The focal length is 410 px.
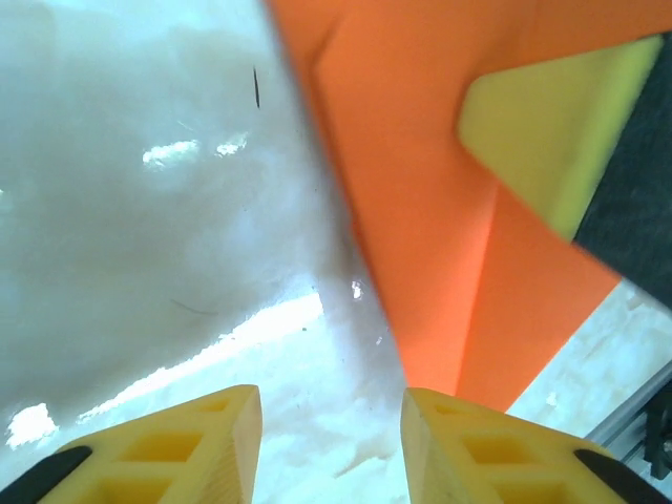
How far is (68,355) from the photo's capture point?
0.325ft

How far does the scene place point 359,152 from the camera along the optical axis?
0.118 metres

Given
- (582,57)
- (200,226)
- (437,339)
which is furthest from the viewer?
(437,339)

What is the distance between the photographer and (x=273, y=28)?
0.361ft

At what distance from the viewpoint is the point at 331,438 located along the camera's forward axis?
0.147 m

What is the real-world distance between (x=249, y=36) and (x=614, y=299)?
24.4 cm

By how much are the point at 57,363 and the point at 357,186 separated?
90mm

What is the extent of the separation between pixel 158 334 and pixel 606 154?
10.6 cm

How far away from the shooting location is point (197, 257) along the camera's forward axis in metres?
0.111

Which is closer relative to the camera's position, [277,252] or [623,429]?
[277,252]

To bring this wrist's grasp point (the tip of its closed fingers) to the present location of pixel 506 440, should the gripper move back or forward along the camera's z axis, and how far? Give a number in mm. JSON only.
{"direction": "back", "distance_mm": 24}

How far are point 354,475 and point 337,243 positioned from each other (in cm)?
9.0

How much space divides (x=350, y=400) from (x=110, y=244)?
0.311 feet

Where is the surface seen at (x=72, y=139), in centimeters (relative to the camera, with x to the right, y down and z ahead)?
(-5.7, -2.6, 9.2)

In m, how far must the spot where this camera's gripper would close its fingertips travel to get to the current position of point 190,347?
0.045

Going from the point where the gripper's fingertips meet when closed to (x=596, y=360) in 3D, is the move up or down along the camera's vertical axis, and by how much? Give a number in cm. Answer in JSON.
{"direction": "down", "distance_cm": 2.7}

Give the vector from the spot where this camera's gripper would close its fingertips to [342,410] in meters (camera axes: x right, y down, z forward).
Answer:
(0.004, 0.021, 0.053)

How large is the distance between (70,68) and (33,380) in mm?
72

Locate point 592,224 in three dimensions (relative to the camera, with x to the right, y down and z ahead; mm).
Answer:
(45, -5, 70)

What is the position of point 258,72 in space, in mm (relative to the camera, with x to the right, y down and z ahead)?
(-19, -49, 110)

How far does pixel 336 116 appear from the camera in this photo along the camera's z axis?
114mm

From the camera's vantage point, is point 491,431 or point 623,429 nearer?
point 491,431

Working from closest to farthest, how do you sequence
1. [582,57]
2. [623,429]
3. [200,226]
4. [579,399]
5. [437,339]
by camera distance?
[582,57], [200,226], [437,339], [579,399], [623,429]

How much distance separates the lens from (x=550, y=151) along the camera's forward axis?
0.072 metres

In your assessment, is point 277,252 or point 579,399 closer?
point 277,252

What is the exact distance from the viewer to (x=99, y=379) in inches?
4.08

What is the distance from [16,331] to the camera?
0.304 feet
